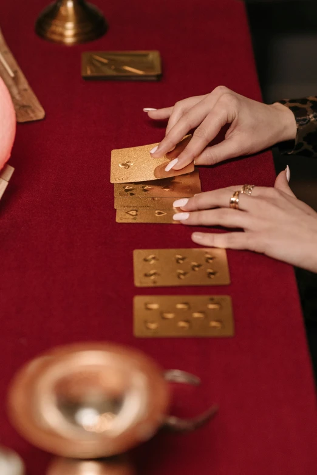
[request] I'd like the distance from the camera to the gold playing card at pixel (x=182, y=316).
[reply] Roughly 0.769 m
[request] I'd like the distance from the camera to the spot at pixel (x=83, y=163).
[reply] Roughly 0.948 m
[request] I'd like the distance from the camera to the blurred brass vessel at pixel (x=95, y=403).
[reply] Roughly 0.641 m
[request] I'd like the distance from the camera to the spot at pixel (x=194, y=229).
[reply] Roughly 0.857 m
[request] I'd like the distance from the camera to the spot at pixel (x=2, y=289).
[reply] Roughly 0.803 m
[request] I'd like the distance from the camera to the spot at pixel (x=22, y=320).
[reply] Roughly 0.777 m
